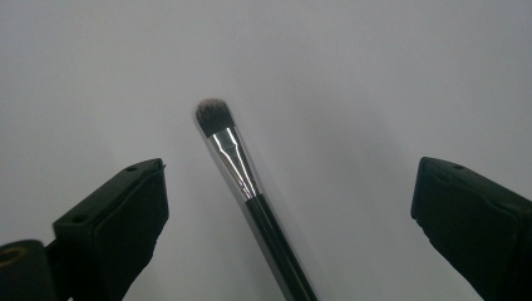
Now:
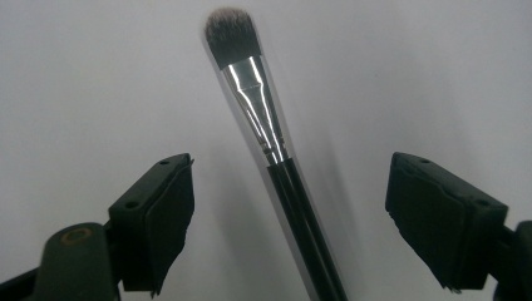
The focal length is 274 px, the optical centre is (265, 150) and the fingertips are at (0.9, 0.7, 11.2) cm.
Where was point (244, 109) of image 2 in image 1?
[226, 164]
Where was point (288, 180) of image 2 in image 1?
[261, 210]
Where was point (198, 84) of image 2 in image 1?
[191, 150]
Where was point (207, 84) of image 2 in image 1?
[198, 150]
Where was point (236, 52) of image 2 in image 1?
[217, 125]
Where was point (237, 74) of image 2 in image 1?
[219, 139]
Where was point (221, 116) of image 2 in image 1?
[210, 171]
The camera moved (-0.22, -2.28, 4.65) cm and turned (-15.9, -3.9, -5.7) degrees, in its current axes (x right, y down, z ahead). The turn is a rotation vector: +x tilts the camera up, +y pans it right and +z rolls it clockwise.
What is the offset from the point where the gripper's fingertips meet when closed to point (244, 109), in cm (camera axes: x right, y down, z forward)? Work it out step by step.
In image 1: (226, 164)
Lens distortion: small
Without the rotation = (226, 164) rotated by (15.9, 3.9, 5.7) degrees = (247, 84)
Disparity in y = 84 - 109 = -25 px
Pixels from centre = 84 - 150 = -66 px
Depth = (focal length · move down - pixels from centre · move ahead) / disparity = (274 · (-2.28) - (-66) · 4.65) / (-25) = (-624.72 - (-306.9)) / (-25) = -317.82 / (-25) = 12.7 cm
Right of the camera = (x - centre x) · depth / focal length = (244 - 265) · 12.7 / 274 = -1.0 cm
Down from the camera = (y - centre y) · depth / focal length = (109 - 150) · 12.7 / 274 = -1.9 cm
Offset = (right, down, depth) - fingertips = (-1.0, -1.9, 12.7) - (0.9, 0.7, 11.2) = (-1.9, -2.6, 1.5) cm
Would closing now pinch that exact spot? no
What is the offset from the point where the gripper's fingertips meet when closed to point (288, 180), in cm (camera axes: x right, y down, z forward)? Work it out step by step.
In image 1: (261, 210)
Lens distortion: small
Without the rotation = (261, 210) rotated by (15.9, 3.9, 5.7) degrees = (278, 133)
Disparity in y = 133 - 180 = -47 px
Pixels from centre = 133 - 150 = -17 px
Depth = (focal length · move down - pixels from centre · move ahead) / disparity = (274 · (-2.28) - (-17) · 4.65) / (-47) = (-624.72 - (-79.05)) / (-47) = -545.67 / (-47) = 11.6 cm
Right of the camera = (x - centre x) · depth / focal length = (288 - 265) · 11.6 / 274 = 1.0 cm
Down from the camera = (y - centre y) · depth / focal length = (180 - 150) · 11.6 / 274 = 1.3 cm
Offset = (right, down, depth) - fingertips = (1.0, 1.3, 11.6) - (0.9, 0.7, 11.2) = (0.1, 0.6, 0.4) cm
Would closing now pinch that exact spot? yes
